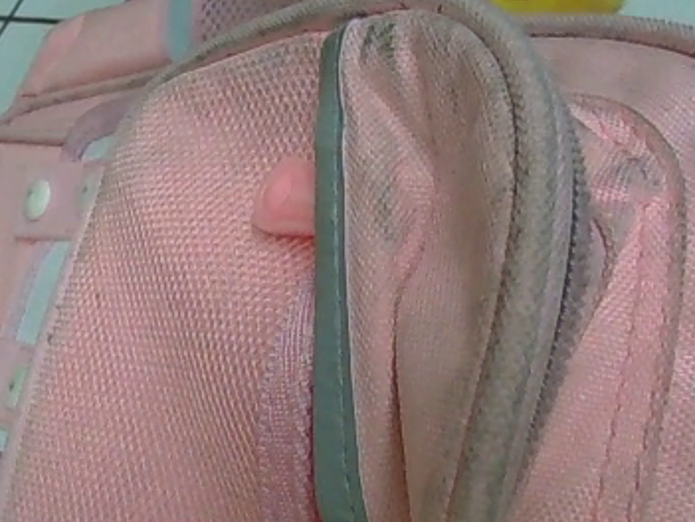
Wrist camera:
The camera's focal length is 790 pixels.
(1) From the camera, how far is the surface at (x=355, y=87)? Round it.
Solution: 13 centimeters
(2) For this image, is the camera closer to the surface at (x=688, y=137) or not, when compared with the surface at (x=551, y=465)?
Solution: no
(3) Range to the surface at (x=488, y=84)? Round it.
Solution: 10 centimeters
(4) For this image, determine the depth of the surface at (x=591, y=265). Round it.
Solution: 10 centimeters
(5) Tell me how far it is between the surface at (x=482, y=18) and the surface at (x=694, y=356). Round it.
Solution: 5 centimeters
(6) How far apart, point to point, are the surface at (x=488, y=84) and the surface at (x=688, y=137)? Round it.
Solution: 3 centimeters
